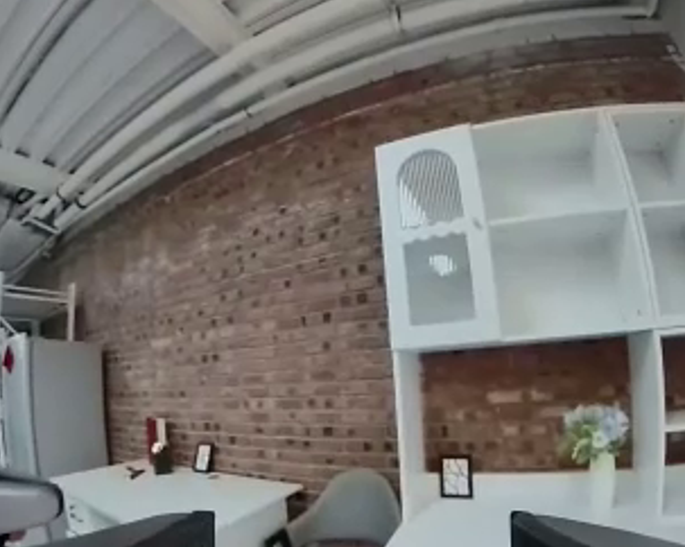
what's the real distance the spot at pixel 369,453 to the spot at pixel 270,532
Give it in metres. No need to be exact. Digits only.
0.48
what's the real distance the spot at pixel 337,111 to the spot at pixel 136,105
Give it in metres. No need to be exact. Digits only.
1.33
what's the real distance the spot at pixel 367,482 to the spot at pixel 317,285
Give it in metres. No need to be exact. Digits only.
0.81
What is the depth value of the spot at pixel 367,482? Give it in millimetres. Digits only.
1117
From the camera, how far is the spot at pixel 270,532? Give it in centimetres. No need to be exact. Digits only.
101
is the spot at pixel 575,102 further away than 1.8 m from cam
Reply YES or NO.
NO.
